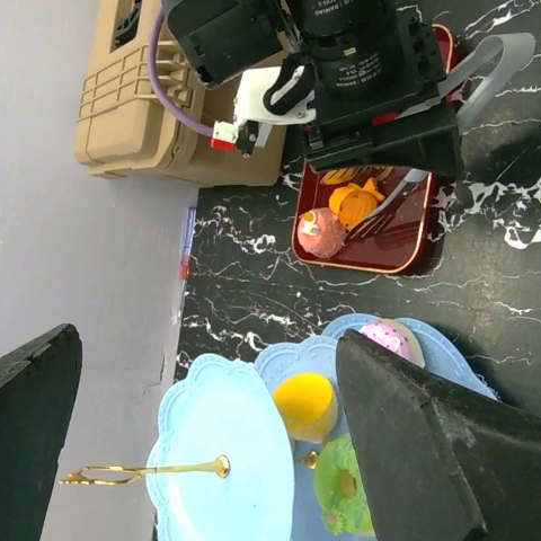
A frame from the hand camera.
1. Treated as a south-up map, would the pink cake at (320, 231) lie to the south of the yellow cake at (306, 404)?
yes
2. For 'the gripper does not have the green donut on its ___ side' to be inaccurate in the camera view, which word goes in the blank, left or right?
right
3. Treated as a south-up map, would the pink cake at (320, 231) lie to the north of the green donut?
no
